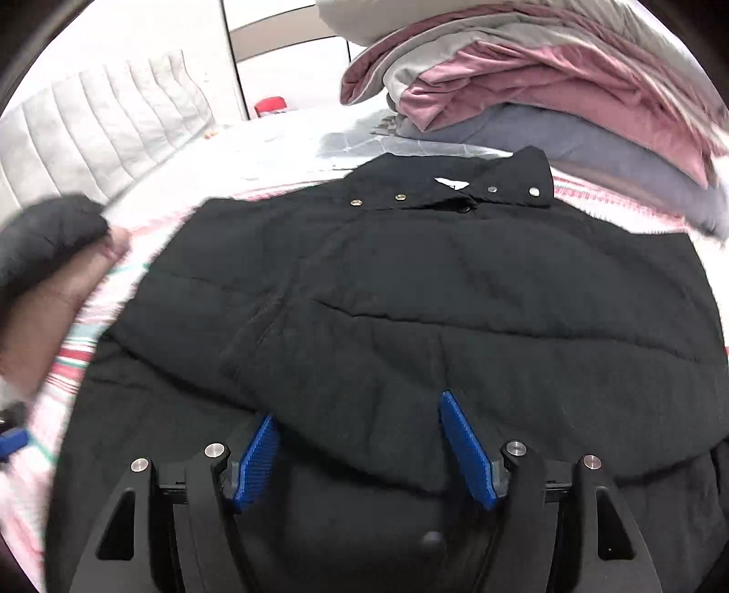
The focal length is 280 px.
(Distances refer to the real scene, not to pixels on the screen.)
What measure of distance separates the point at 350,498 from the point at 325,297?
0.09 metres

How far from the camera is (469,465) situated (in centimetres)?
7.3

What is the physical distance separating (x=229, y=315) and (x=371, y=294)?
0.243 feet

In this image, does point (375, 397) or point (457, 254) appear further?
point (457, 254)

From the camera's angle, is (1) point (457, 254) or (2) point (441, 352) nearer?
(2) point (441, 352)

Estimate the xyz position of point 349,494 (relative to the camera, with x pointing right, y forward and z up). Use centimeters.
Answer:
(-0.6, 9.4, -6.7)

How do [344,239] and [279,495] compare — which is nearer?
[279,495]

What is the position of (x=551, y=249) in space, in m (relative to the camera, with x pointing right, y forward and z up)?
(0.120, 0.149, 0.044)

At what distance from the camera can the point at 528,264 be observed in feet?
0.47

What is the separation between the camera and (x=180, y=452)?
96 mm

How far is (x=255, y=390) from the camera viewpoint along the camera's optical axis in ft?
0.34

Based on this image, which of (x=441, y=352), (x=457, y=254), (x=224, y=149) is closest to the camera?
(x=441, y=352)

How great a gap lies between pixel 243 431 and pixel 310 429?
25mm

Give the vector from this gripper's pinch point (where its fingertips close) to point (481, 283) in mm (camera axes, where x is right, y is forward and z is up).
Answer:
(61, 12, 56)

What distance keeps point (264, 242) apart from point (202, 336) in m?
0.08

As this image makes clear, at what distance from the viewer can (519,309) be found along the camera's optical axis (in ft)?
0.43

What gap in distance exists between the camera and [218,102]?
1.26 metres

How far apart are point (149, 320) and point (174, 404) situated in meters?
0.06

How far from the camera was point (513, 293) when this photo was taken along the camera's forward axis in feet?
0.44

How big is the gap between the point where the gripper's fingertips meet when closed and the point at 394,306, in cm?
4.5

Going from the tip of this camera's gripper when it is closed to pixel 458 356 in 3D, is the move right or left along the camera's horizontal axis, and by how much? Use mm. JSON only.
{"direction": "right", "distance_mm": 39}

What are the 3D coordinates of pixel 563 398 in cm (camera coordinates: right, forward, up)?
(8.7, 9.8, -3.5)

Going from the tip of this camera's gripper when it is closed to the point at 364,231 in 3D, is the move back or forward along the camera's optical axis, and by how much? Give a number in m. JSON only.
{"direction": "forward", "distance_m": 0.041}

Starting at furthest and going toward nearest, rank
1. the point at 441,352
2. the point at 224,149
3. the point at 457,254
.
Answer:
the point at 224,149 → the point at 457,254 → the point at 441,352

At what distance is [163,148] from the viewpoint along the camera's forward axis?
0.79 meters

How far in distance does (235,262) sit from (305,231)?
0.05 meters

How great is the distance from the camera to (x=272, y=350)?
114mm
